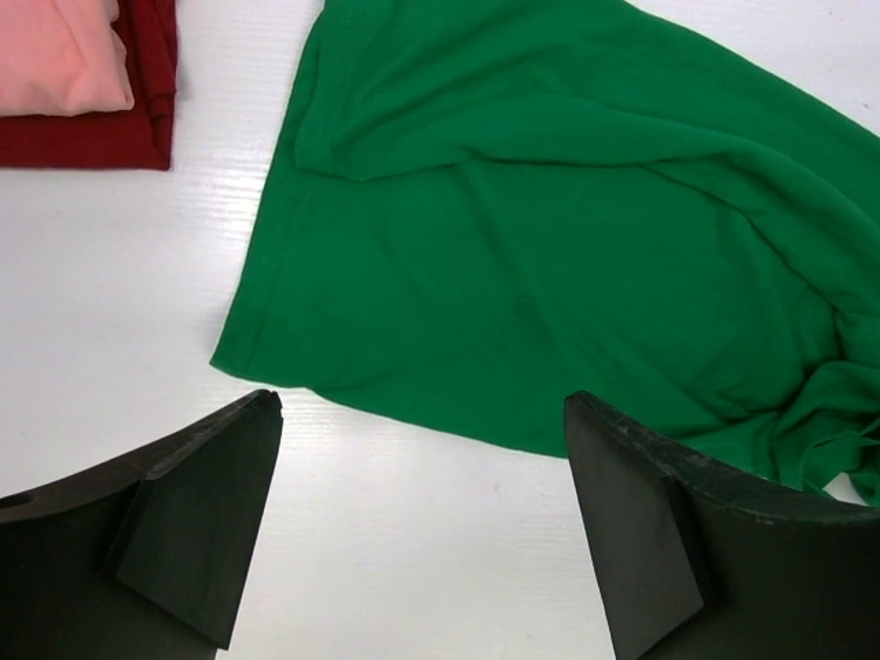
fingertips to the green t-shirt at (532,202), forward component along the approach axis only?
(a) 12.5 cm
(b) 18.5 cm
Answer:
(b) 18.5 cm
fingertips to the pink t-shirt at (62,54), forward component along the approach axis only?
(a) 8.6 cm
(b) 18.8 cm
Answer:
(b) 18.8 cm
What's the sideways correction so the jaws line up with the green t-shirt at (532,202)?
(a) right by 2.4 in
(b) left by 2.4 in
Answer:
(a) right by 2.4 in
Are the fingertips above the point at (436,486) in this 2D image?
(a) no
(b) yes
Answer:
(b) yes
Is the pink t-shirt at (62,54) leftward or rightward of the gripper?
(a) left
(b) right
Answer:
(a) left
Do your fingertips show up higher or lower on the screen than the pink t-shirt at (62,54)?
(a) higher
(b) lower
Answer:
(b) lower
